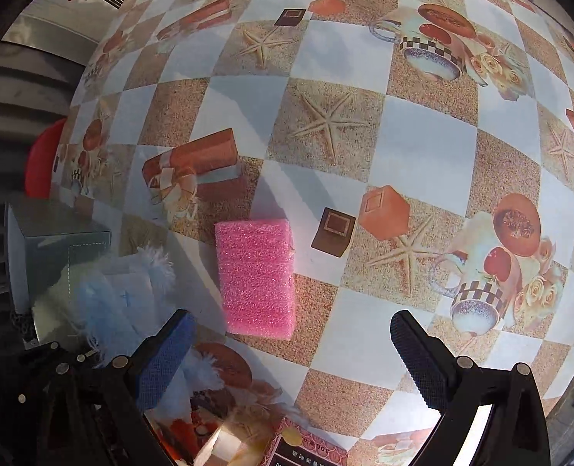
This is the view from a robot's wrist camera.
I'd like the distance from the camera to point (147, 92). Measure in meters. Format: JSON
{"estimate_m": 0.174}
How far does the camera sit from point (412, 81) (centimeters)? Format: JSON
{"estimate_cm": 11.8}
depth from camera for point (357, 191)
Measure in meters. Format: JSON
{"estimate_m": 0.134}
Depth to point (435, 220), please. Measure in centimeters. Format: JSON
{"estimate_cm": 12.2}
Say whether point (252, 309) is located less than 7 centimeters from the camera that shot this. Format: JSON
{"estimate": false}
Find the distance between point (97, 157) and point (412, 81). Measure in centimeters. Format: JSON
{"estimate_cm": 30.9}
